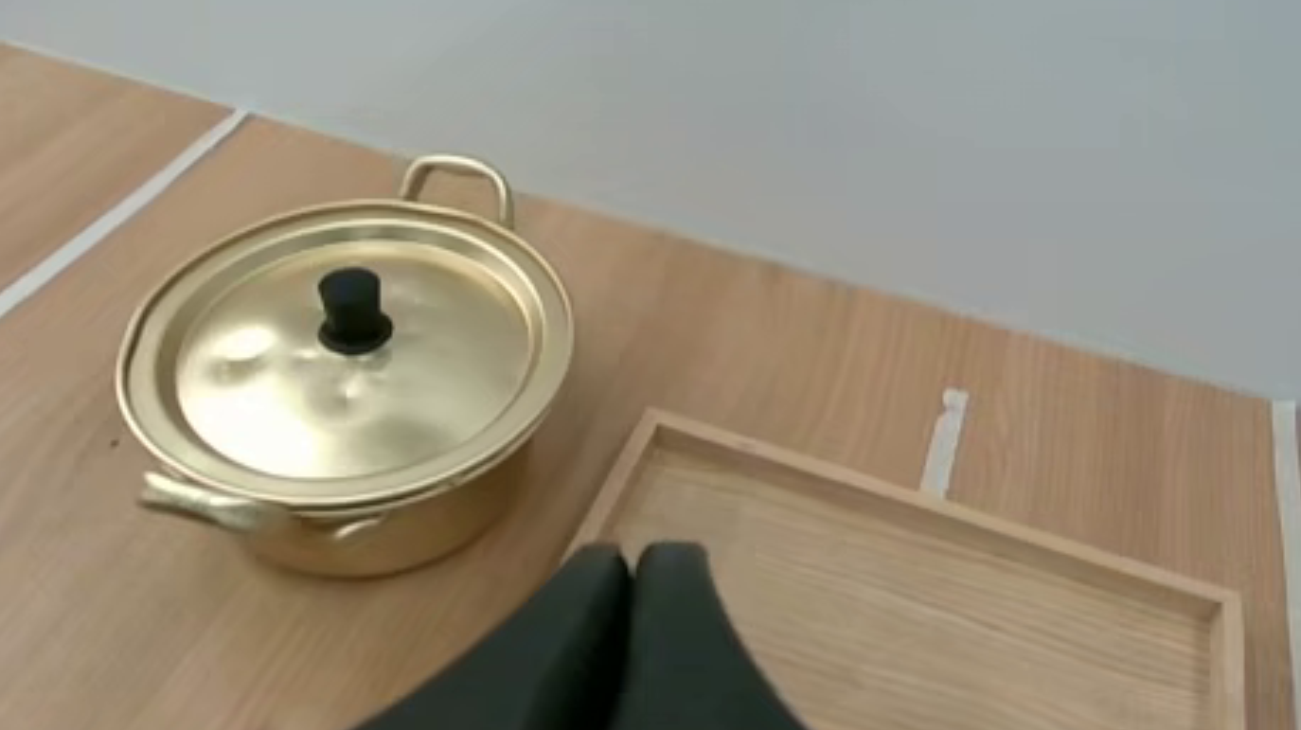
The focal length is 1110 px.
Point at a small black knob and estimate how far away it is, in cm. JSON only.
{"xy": [353, 305], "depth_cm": 41.0}
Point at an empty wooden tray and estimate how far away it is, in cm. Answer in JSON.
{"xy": [984, 694], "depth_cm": 41.6}
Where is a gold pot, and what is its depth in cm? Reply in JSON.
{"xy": [362, 518], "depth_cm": 38.3}
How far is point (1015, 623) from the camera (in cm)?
44.1
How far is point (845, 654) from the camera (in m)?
0.423
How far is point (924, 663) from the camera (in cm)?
42.3
